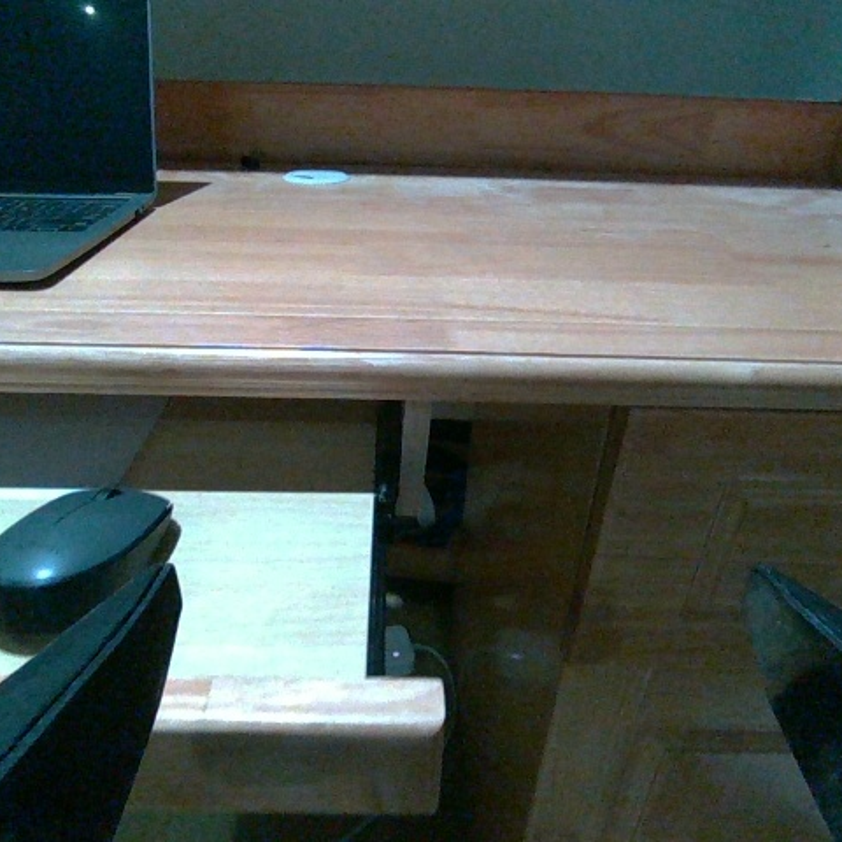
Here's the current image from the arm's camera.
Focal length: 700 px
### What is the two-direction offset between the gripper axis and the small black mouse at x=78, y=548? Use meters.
0.132 m to the left / 0.110 m down.

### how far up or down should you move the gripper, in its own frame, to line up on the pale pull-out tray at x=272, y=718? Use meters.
0.103 m down.

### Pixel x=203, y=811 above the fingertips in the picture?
No.

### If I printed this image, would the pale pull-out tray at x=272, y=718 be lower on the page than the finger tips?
Yes.

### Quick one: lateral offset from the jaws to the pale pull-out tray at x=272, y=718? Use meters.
0.042 m to the left.

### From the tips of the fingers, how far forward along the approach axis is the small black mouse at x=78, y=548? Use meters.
0.140 m.

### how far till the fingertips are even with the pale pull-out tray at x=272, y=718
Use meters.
0.057 m.

